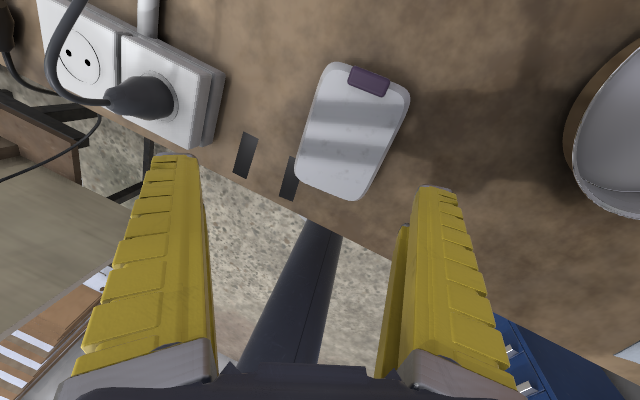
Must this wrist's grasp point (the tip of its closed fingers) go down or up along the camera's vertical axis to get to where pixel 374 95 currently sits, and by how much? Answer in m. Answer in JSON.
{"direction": "up", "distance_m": 0.082}

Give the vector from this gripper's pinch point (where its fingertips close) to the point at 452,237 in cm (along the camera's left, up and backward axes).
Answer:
(-6.1, -1.6, 4.8)

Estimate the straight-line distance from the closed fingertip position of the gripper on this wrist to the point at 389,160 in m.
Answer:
0.13

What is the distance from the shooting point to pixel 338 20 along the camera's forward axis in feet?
0.66

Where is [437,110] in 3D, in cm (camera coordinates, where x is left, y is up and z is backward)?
(-10.6, 8.1, -21.6)

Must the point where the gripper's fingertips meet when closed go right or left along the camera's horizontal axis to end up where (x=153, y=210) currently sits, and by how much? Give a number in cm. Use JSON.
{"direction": "left", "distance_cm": 5.3}

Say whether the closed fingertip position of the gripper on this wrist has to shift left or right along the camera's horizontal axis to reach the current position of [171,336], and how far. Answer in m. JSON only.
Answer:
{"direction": "left", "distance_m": 0.027}

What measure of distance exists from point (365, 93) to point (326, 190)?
0.305 ft

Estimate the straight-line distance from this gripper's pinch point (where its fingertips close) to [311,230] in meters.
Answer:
0.63

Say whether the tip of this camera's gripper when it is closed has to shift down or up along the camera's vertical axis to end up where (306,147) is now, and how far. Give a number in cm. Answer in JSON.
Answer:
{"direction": "up", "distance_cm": 4.8}

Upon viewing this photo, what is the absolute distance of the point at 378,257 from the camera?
54.79 inches

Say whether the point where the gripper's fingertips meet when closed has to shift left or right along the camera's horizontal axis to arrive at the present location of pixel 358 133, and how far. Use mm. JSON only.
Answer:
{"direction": "right", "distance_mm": 39}

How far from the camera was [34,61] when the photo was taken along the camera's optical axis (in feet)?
0.91

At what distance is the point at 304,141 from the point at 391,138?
3.00 inches

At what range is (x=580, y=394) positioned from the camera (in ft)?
3.05

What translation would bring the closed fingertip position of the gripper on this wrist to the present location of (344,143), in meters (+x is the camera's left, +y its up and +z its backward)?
(-0.028, 0.050, -0.064)

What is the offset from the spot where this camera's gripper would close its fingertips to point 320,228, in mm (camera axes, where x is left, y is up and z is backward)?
(-8, -92, -625)

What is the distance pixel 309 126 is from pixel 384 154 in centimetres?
7.1

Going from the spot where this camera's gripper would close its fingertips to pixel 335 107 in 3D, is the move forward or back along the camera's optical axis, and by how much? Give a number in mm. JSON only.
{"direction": "forward", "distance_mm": 52}

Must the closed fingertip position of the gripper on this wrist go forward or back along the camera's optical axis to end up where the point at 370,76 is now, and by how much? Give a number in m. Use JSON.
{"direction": "forward", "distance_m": 0.034}
